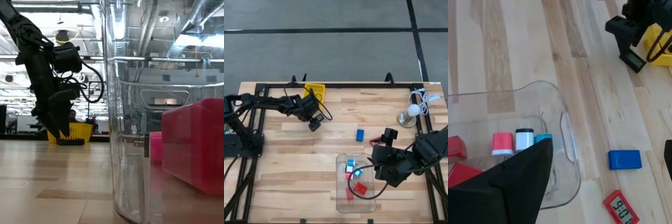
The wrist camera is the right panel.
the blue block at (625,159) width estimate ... 36 mm.
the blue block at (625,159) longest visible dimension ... 65 mm.
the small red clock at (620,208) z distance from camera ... 351 mm.
